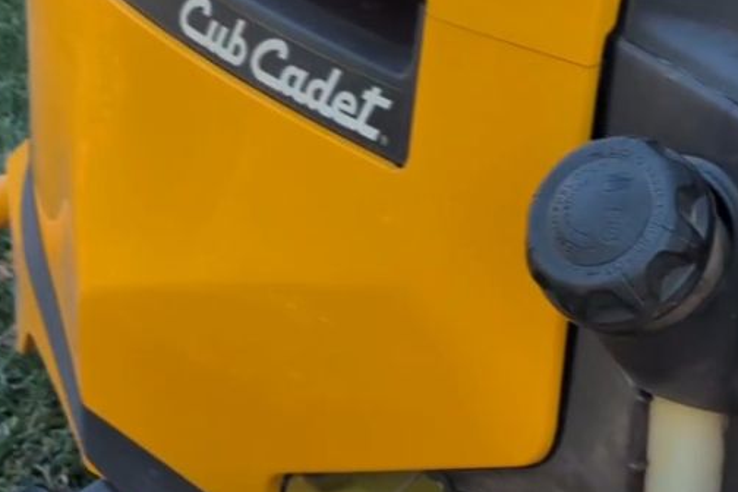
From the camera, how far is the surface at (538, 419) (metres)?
1.34

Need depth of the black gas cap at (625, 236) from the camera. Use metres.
1.22

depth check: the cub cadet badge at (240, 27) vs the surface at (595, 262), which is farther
cub cadet badge at (240, 27)

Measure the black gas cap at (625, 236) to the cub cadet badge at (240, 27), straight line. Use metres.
0.29

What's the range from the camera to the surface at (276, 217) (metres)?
1.42

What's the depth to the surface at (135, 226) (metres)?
1.48

